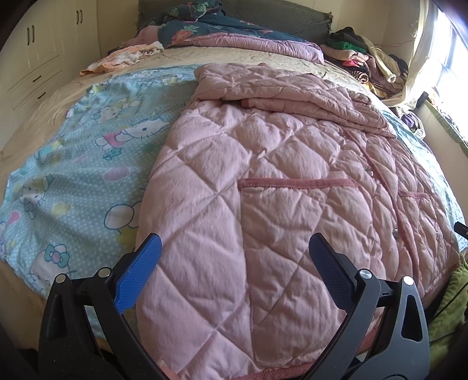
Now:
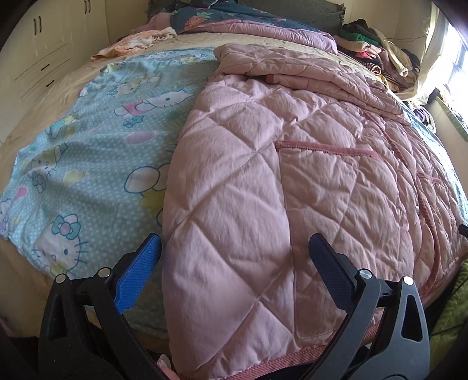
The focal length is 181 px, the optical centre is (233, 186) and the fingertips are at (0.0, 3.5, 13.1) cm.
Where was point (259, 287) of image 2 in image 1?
[215, 320]
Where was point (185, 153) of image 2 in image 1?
[152, 196]
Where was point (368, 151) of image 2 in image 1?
[340, 180]
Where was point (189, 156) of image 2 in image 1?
[155, 200]
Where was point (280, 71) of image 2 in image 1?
[255, 95]
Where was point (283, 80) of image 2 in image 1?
[258, 104]
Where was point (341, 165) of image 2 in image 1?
[305, 201]
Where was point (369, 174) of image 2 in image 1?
[337, 207]
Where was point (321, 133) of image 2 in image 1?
[289, 165]
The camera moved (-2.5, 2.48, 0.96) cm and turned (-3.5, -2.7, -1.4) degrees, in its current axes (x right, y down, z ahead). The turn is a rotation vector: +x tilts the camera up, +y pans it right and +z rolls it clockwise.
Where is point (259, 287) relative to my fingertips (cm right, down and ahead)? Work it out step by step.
In image 1: (215, 320)
Lens distortion: too large to triangulate
Depth ≈ 9.3 cm
Right of the camera ≈ 1.5 cm
Down from the camera ≈ 5.9 cm
Offset = (right, down, depth) - fingertips = (1.5, 5.9, 9.3) - (0.0, 3.5, 13.1) = (1.5, 2.4, -3.8) cm
Between the fingers? maybe
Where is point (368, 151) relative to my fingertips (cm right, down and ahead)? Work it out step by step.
In image 1: (340, 180)
Lens distortion: too large to triangulate
Depth ≈ 16.0 cm
Right of the camera ≈ 15.3 cm
Down from the camera ≈ -3.9 cm
Offset = (right, down, depth) - fingertips = (15.3, -3.9, 16.0) - (0.0, 3.5, 13.1) = (15.3, -7.4, 2.9) cm
Between the fingers? no
